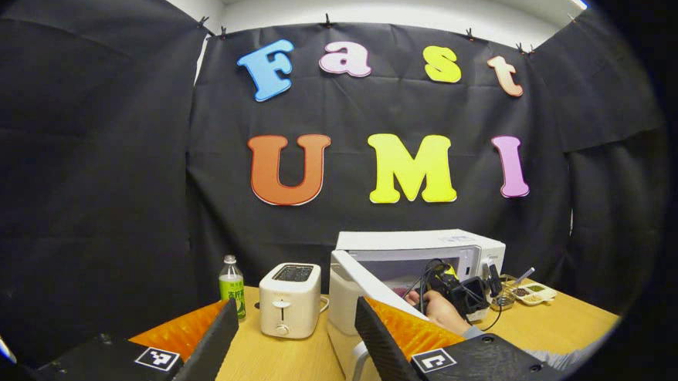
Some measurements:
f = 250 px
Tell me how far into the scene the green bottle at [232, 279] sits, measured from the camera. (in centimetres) 47.3 centimetres.
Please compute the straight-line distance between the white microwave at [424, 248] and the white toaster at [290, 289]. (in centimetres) 28.3 centimetres.
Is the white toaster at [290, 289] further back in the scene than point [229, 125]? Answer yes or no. No.
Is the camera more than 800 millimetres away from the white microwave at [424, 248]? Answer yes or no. No.
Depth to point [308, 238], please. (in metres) 0.828 metres.
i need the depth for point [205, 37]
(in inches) 32.4 inches.
